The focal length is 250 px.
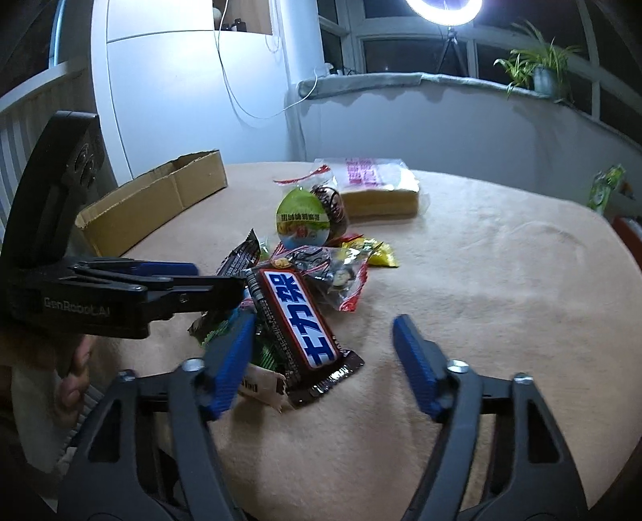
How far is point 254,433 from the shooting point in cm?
9.2

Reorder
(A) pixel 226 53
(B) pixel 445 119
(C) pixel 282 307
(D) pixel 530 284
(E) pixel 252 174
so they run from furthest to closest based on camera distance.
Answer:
(B) pixel 445 119 > (A) pixel 226 53 > (E) pixel 252 174 > (D) pixel 530 284 > (C) pixel 282 307

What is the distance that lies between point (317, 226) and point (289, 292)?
0.08 metres

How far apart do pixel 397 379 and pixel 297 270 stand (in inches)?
3.10

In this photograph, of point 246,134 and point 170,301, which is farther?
point 246,134

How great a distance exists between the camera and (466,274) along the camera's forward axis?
0.539 feet

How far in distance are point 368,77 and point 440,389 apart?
826mm

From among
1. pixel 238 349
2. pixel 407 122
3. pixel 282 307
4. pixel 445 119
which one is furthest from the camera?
pixel 407 122

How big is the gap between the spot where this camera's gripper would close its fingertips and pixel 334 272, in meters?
0.03

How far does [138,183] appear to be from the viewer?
37.4 cm

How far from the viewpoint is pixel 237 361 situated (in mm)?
83

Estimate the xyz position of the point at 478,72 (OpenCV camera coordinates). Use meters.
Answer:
(0.890, -1.027, 0.902)

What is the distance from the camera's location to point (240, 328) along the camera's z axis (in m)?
0.10

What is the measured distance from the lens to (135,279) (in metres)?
0.08

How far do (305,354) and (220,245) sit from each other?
0.550ft

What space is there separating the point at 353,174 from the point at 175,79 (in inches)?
19.98

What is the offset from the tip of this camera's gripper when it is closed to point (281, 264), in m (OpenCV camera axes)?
(-0.023, -0.031, 0.001)

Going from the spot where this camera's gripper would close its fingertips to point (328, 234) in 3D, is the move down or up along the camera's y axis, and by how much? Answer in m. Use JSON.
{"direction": "up", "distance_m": 0.051}

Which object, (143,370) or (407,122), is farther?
(407,122)

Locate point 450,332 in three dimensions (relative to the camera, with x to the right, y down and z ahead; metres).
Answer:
(0.076, 0.047, 0.127)

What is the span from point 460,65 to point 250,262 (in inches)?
33.03

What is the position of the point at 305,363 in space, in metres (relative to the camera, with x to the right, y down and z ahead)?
(-0.008, 0.052, 0.108)

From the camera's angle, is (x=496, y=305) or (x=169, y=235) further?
(x=169, y=235)

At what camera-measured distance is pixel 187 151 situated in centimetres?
49.5

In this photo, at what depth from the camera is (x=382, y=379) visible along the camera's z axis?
111 millimetres

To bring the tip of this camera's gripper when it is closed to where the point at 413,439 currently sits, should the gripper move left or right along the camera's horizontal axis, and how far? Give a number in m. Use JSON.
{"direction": "right", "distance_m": 0.040}

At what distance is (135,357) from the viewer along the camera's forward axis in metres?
0.13
